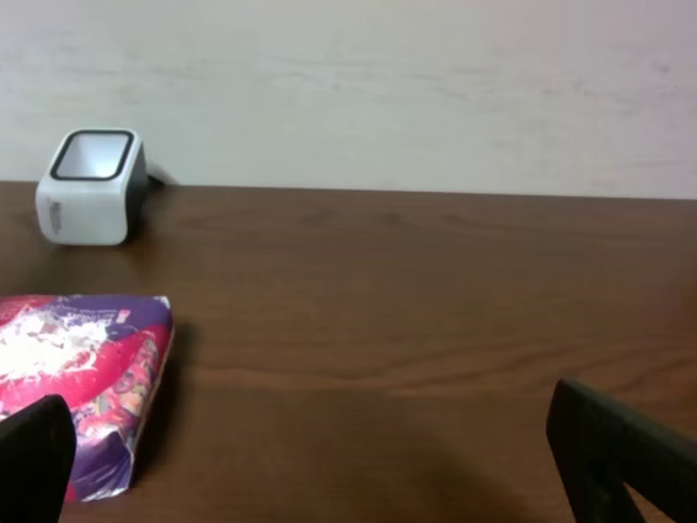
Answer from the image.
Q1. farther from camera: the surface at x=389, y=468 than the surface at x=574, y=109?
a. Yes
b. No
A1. b

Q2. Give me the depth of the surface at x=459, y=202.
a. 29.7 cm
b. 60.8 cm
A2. b

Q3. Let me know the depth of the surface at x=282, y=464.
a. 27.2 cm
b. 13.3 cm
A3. a

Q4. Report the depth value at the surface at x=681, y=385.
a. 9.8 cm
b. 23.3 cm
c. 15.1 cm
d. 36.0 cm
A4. d

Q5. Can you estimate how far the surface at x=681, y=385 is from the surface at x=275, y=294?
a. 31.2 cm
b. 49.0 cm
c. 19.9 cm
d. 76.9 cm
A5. a

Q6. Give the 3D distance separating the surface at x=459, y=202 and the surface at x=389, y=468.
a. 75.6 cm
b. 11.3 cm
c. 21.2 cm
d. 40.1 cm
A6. d

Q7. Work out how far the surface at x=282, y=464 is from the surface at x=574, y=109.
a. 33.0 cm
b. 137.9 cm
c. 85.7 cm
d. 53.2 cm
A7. d

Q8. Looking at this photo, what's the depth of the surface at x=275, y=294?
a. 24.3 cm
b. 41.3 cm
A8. b

